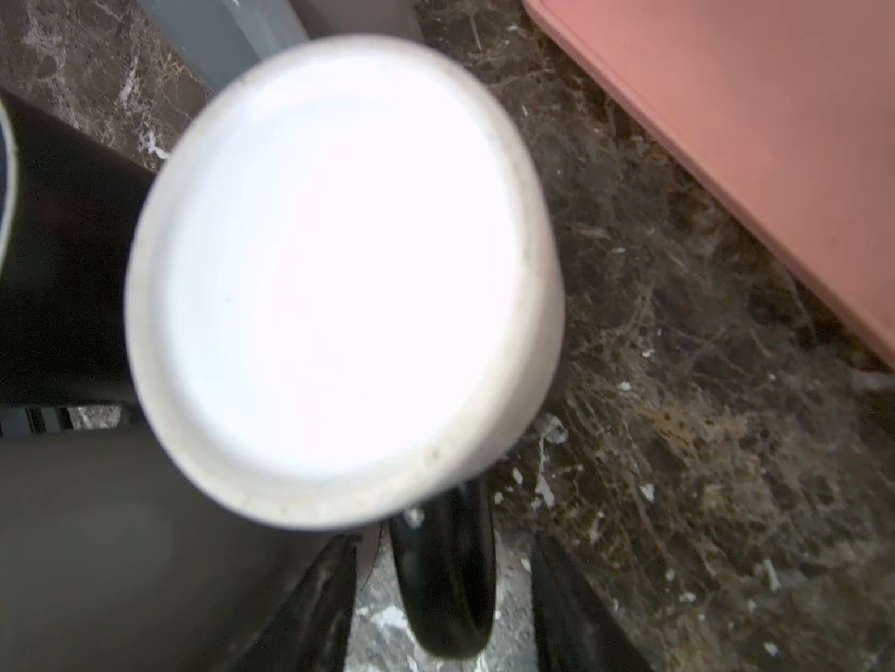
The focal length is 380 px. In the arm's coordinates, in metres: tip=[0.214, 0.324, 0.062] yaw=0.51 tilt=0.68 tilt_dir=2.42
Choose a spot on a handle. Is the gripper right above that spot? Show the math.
Handle: pixel (443, 532)
Going straight down, the gripper lands at: (437, 554)
Error right in the image ≈ 0.005 m
Error up in the image ≈ 0.009 m
Image right, in the arm's axes = (cos(yaw), sin(yaw)) = (cos(0.51), sin(0.51)) = (0.873, 0.488)
Image up, in the arm's axes = (-sin(yaw), cos(yaw)) = (-0.488, 0.873)
Move = error right × image right + error up × image up = 0.005 × (0.873, 0.488) + 0.009 × (-0.488, 0.873) = (0.000, 0.010) m
Goal = tip + move = (0.214, 0.324) + (0.000, 0.010) = (0.214, 0.334) m
Distance to move = √(0.000² + 0.010²) = 0.010 m
Lined up (within 0.02 m)? 0.010 < 0.02, so yes
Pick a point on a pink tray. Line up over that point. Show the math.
Pink tray: pixel (817, 107)
Going straight down, the gripper lands at: (437, 554)
Error right in the image ≈ 0.122 m
Error up in the image ≈ 0.126 m
Image right, in the arm's axes = (cos(yaw), sin(yaw)) = (cos(0.51), sin(0.51)) = (0.873, 0.488)
Image up, in the arm's axes = (-sin(yaw), cos(yaw)) = (-0.488, 0.873)
Move = error right × image right + error up × image up = 0.122 × (0.873, 0.488) + 0.126 × (-0.488, 0.873) = (0.045, 0.170) m
Goal = tip + move = (0.214, 0.324) + (0.045, 0.170) = (0.259, 0.494) m
Distance to move = √(0.045² + 0.170²) = 0.176 m
Lined up before moving (within 0.02 m)? 0.176 ≥ 0.02, so no
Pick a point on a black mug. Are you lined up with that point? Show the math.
Black mug: pixel (20, 202)
Going straight down, the gripper lands at: (437, 554)
Error right in the image ≈ -0.082 m
Error up in the image ≈ 0.075 m
Image right, in the arm's axes = (cos(yaw), sin(yaw)) = (cos(0.51), sin(0.51)) = (0.873, 0.488)
Image up, in the arm's axes = (-sin(yaw), cos(yaw)) = (-0.488, 0.873)
Move = error right × image right + error up × image up = -0.082 × (0.873, 0.488) + 0.075 × (-0.488, 0.873) = (-0.108, 0.025) m
Goal = tip + move = (0.214, 0.324) + (-0.108, 0.025) = (0.106, 0.349) m
Distance to move = √((-0.108)² + 0.025²) = 0.111 m
Lined up (within 0.02 m)? 0.111 ≥ 0.02, so no
